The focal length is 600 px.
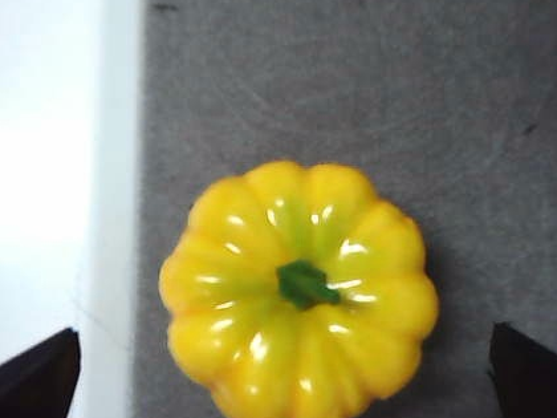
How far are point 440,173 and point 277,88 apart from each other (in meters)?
0.068

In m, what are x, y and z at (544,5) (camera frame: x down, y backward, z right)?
(-0.077, -0.226, 0.101)

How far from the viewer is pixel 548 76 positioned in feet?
0.729

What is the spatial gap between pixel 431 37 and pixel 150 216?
12.4 cm

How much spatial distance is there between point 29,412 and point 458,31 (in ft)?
0.633

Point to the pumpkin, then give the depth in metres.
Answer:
(299, 300), 0.159 metres

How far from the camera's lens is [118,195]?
217 millimetres

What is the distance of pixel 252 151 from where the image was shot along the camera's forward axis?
8.63 inches

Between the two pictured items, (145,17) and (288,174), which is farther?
(145,17)

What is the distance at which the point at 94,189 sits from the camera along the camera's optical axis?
0.715ft

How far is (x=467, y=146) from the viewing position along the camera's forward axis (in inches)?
8.61

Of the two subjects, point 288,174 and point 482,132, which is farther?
point 482,132

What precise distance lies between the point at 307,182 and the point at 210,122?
0.066 meters

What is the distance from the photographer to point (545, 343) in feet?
0.687

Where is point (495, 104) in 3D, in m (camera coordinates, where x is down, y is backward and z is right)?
(-0.039, -0.221, 0.080)

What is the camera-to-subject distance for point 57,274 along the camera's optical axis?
21.4 cm

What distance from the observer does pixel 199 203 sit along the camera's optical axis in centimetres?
17.0

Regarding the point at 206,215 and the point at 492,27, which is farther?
the point at 492,27
